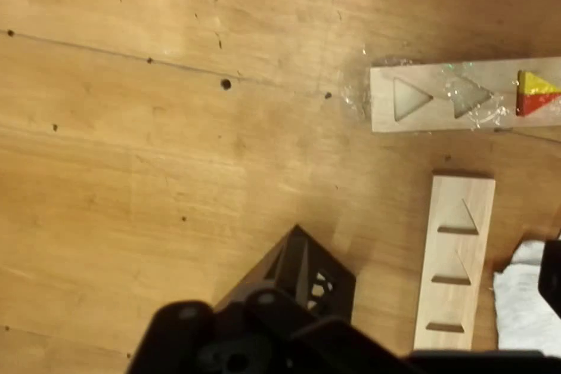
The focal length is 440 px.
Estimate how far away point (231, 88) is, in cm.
38.1
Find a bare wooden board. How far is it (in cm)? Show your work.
Pixel: (462, 195)
Endpoints: (424, 260), (482, 267)
Span in the image = √((482 - 424)² + (267 - 260)²) = 58 px
True span ≈ 5.2 cm
Depth = focal length × true span / span in the image = 440 × 5.2 / 58 = 39.4 cm
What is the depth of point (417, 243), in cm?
40.3
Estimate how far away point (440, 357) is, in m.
0.094
